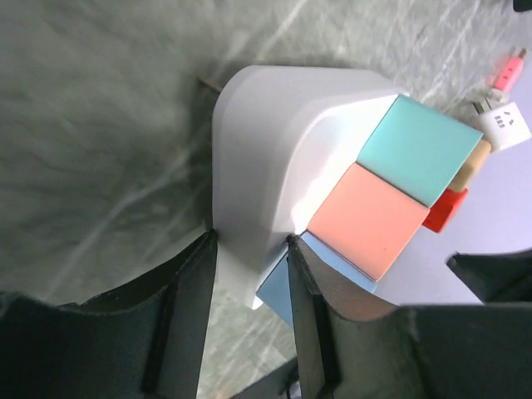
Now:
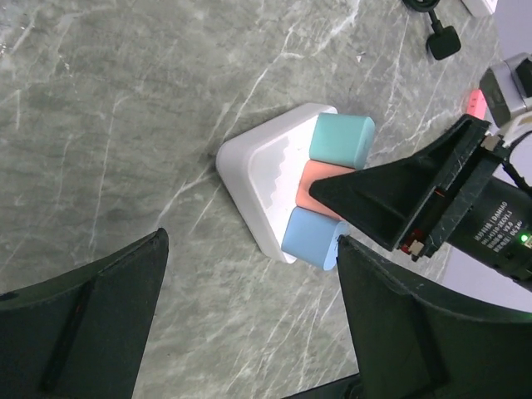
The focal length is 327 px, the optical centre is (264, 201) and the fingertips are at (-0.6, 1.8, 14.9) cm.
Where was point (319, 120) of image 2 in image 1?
[395, 104]
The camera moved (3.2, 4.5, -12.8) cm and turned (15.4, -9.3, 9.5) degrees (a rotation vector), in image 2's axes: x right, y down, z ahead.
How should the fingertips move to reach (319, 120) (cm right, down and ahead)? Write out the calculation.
Same point in image 1: (395, 104)
Lens distortion: small
Without the rotation = (395, 104) rotated by (-15.4, 9.3, -9.5) degrees = (441, 166)
Shift in x = 441 − 319 = 122 px
Pixels from centre = 441 − 264 = 177 px
Depth = (focal length × move right − pixels from centre × move ahead) ÷ shift = (327 × 3.2 − 177 × (-12.8)) ÷ 122 = (1046.4 − (-2265.6)) ÷ 122 = 3312 ÷ 122 = 27.1 cm
Right of the camera = (x − centre x) × depth ÷ focal length = (319 − 264) × 27.1 ÷ 327 = 4.6 cm
Down from the camera = (y − centre y) × depth ÷ focal length = (120 − 201) × 27.1 ÷ 327 = -6.7 cm
From the fingertips = (right, down, depth) − fingertips = (4.6, -6.7, 27.1) − (-0.6, 1.8, 14.9) = (5.2, -8.5, 12.2) cm
Would the fingertips close on that exact spot? no
